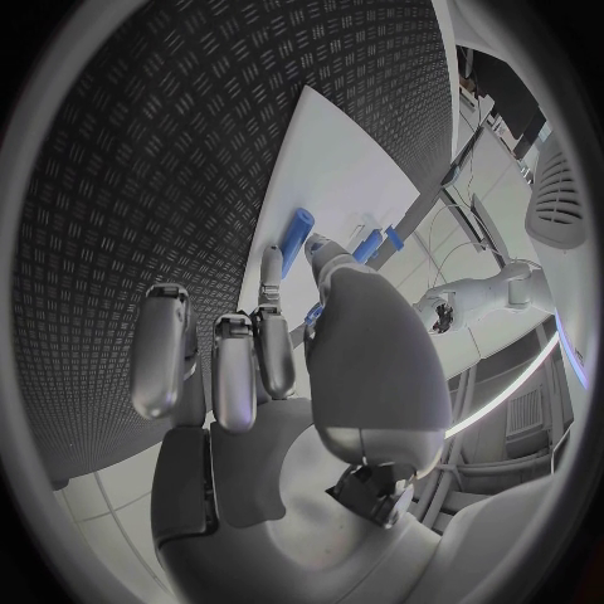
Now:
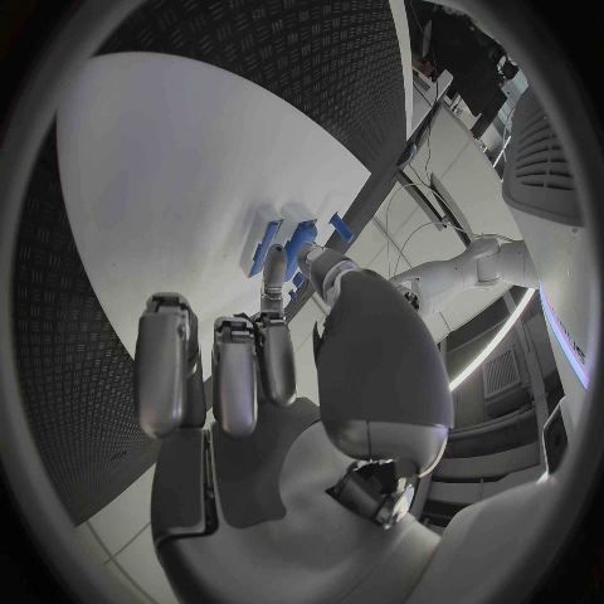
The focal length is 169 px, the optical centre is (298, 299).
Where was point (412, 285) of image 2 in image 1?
[448, 297]
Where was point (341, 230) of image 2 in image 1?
[394, 241]
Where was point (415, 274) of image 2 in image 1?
[452, 288]
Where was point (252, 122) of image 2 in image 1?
[365, 160]
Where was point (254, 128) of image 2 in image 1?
[365, 164]
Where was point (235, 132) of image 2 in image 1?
[356, 165]
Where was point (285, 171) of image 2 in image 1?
[370, 192]
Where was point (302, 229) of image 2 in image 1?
[374, 234]
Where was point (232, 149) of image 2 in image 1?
[352, 174]
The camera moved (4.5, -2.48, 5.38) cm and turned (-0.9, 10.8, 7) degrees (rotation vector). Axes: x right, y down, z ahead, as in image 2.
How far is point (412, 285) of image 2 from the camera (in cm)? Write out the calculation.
In image 1: (448, 297)
Lens distortion: too large to triangulate
Estimated depth ≈ 35.6 cm
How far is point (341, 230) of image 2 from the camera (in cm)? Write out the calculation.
In image 1: (394, 241)
Lens distortion: too large to triangulate
Estimated depth ≈ 25.8 cm
